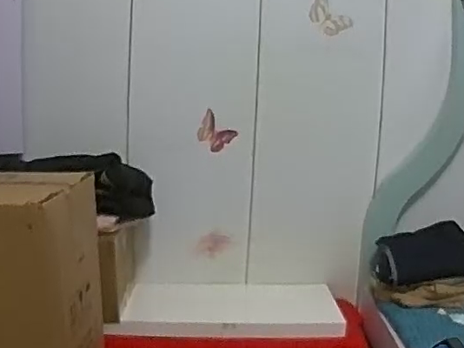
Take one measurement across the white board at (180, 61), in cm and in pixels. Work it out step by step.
Actual span ~ 39.1 cm
Opposite edges: (130, 59), (256, 65)
Apparent span = sqrt((256 - 130)**2 + (65 - 59)**2) = 126 px
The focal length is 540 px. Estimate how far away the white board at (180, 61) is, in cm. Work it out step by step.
Distance = focal length * actual span / apparent span = 540 * 39.1 / 126 = 167.6 cm
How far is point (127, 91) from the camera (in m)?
1.65
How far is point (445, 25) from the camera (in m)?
1.55
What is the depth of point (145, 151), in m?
1.69
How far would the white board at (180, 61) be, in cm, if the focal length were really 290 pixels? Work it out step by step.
Distance = focal length * actual span / apparent span = 290 * 39.1 / 126 = 90.0 cm
